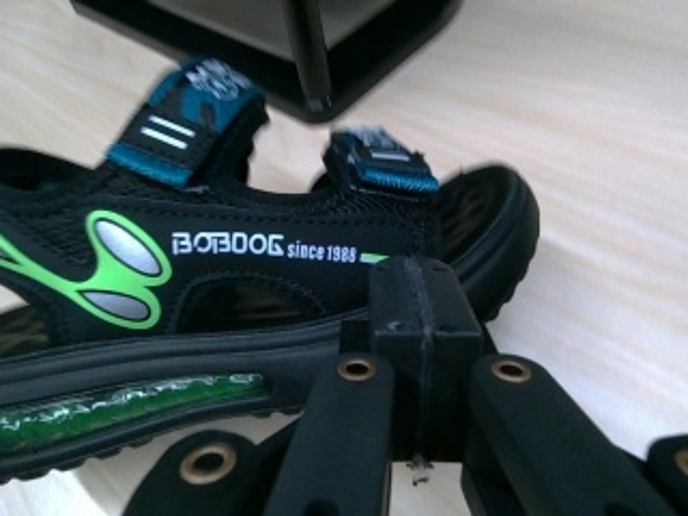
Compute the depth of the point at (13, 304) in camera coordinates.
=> The point at (13, 304) sits about 21.0cm away.
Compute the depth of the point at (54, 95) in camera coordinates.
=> The point at (54, 95) sits about 30.1cm away.
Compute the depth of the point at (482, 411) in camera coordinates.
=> The point at (482, 411) sits about 6.5cm away.
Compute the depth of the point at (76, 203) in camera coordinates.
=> The point at (76, 203) sits about 9.5cm away.
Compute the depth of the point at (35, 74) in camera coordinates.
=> The point at (35, 74) sits about 32.0cm away.
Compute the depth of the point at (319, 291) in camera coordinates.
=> The point at (319, 291) sits about 11.0cm away.
